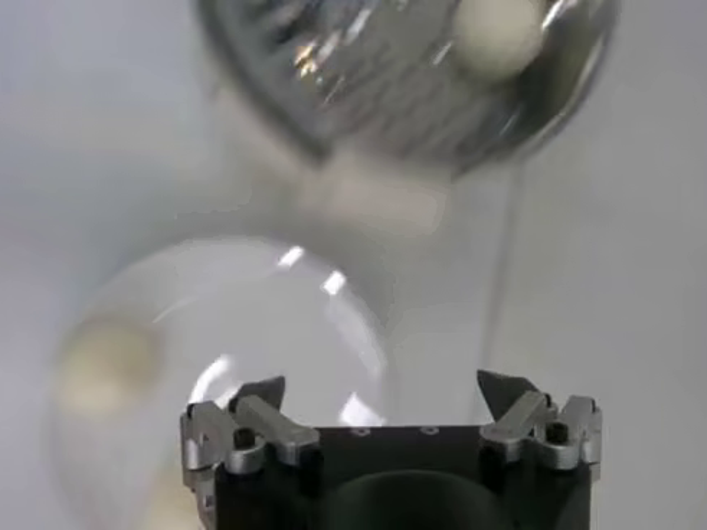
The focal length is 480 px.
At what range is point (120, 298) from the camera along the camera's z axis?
0.414 meters

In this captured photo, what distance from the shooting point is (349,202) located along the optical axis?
297 millimetres

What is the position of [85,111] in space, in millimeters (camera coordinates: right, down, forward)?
(-234, -134, 419)

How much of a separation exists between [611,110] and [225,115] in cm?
47.3

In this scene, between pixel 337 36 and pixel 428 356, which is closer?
pixel 337 36

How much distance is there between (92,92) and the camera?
0.420 meters

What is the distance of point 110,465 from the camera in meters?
0.424

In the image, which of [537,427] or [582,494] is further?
[537,427]

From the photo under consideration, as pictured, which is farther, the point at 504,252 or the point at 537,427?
the point at 504,252

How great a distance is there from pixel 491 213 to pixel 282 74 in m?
0.324

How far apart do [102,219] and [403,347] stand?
12.81 inches

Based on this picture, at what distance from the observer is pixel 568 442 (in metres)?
0.147

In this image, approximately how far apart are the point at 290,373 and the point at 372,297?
0.118m

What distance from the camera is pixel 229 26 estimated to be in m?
0.310

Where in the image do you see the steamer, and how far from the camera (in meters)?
(373, 72), 0.352 meters

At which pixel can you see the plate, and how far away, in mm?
(258, 317), 464 mm

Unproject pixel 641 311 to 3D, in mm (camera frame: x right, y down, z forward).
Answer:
(389, 63, 628)

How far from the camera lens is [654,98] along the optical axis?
636mm

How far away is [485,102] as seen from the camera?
0.387 meters
